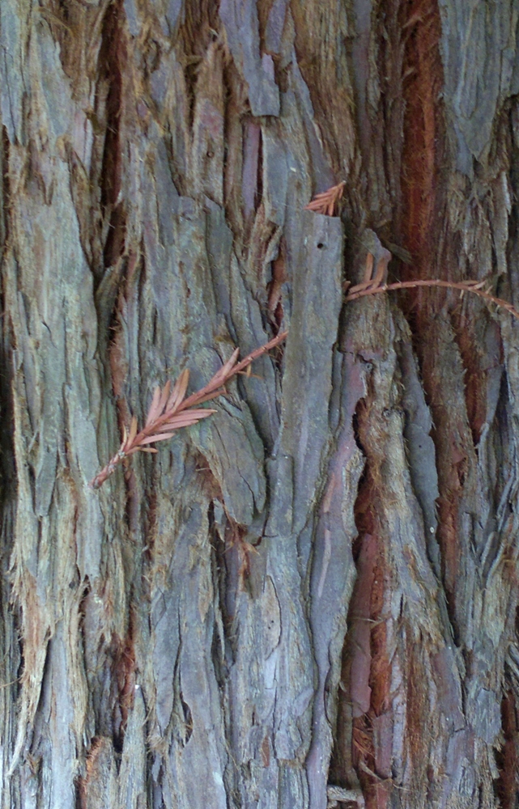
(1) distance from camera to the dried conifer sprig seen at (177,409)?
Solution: 299 millimeters
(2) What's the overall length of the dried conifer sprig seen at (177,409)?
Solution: 90 millimeters
